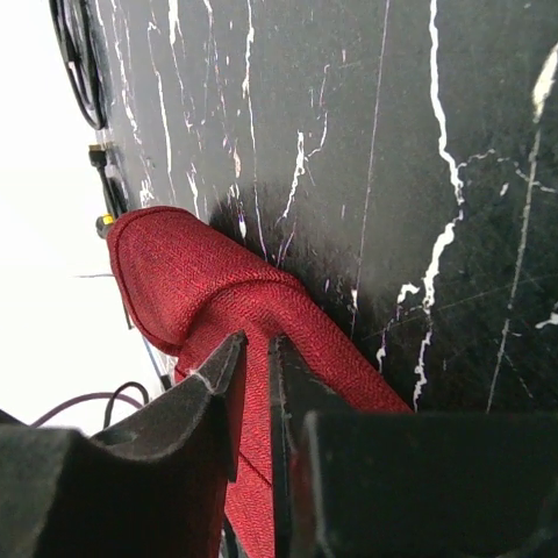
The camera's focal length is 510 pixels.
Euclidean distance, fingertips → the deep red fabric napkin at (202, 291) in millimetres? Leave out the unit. 22
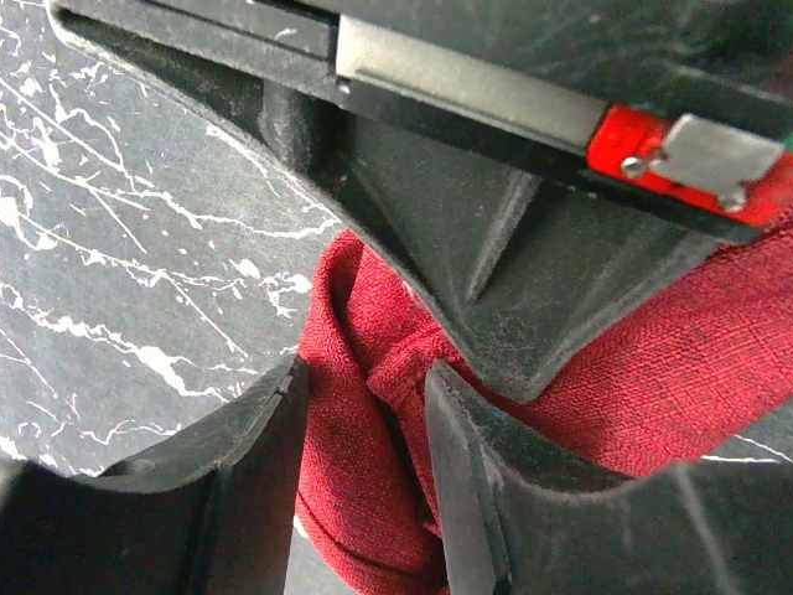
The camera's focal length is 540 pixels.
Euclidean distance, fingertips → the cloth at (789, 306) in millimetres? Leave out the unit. 96
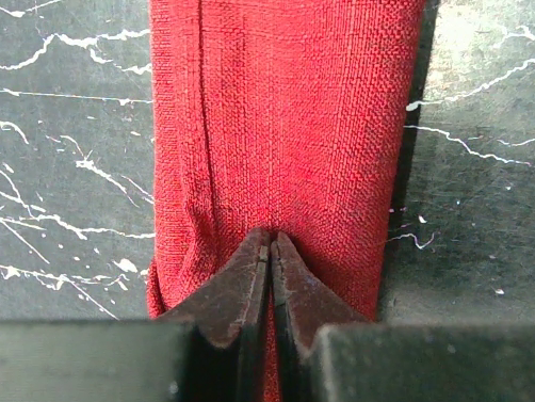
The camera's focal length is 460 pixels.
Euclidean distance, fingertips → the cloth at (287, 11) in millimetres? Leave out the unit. 69
